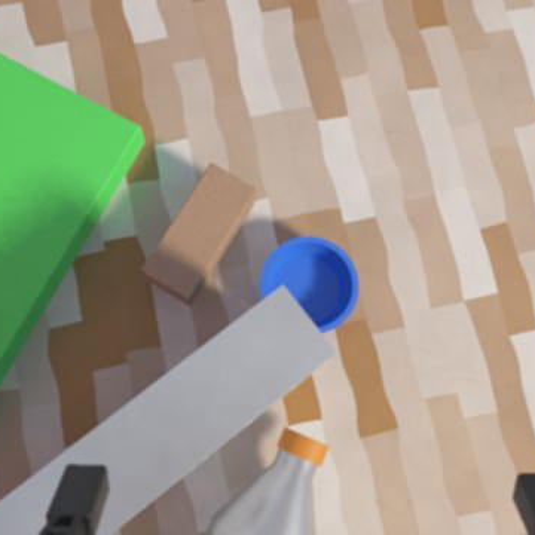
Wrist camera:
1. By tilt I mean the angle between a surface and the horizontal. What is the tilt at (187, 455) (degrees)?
Approx. 0 degrees
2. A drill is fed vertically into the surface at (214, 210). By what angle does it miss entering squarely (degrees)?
Approx. 0 degrees
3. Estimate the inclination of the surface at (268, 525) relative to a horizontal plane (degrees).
Approx. 29 degrees
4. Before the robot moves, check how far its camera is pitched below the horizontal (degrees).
Approx. 78 degrees
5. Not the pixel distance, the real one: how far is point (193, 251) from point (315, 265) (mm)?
Approx. 89 millimeters
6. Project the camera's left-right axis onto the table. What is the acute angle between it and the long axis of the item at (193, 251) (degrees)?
Approx. 59 degrees
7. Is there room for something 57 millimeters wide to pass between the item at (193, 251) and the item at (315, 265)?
No
